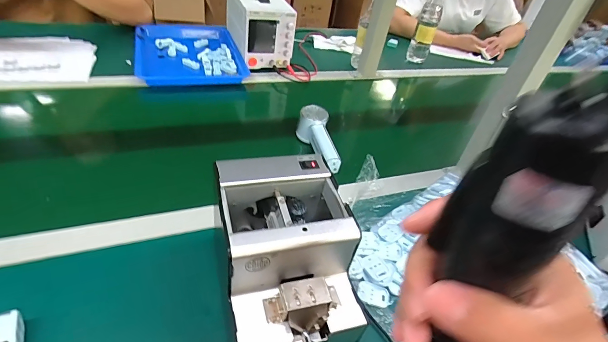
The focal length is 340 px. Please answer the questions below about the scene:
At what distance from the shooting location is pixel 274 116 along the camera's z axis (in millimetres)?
1054

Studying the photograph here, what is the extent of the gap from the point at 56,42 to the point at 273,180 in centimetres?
85.5

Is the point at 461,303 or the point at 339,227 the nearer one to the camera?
the point at 461,303

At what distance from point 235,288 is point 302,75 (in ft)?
2.371

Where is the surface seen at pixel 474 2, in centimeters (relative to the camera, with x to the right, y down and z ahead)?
(76.0, -75.1, 153.5)

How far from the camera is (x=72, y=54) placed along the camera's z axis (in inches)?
32.73

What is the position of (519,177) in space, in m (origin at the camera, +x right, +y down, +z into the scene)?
(0.072, 0.002, 0.115)

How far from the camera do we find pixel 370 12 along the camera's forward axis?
963 millimetres

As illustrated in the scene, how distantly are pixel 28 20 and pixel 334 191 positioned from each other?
115.6cm

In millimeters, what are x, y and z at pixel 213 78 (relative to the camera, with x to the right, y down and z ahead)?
(-224, -230, 856)

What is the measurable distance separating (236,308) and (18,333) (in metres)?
0.217

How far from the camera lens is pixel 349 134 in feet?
3.763

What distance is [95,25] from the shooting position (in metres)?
1.077

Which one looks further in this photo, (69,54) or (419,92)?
(419,92)

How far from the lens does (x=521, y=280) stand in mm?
136

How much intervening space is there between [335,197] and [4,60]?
2.870 ft

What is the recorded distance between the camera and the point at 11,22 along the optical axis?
3.271 ft

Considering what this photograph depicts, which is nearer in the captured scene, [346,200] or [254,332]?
[254,332]

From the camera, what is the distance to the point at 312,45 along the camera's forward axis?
1.183 meters

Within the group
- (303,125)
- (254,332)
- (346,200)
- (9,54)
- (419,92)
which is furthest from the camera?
(419,92)

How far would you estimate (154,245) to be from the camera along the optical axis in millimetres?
484

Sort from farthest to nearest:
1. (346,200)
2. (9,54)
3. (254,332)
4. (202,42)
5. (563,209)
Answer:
(202,42), (9,54), (346,200), (254,332), (563,209)
